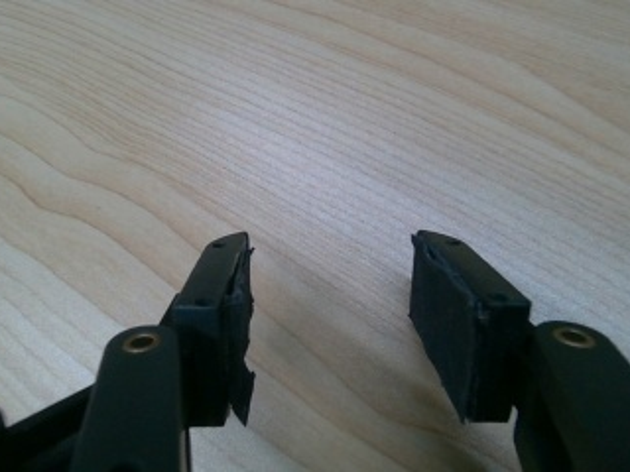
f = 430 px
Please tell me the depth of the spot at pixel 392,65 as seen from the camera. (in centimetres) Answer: around 15.0 cm
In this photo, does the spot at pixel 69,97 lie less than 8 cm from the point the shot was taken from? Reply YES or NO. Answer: NO
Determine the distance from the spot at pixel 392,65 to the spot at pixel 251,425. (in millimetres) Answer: around 123 mm
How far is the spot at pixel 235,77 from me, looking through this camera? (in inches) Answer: around 6.2 in
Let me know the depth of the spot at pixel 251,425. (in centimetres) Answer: around 10.7 cm
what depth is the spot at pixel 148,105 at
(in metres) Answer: around 0.158 m
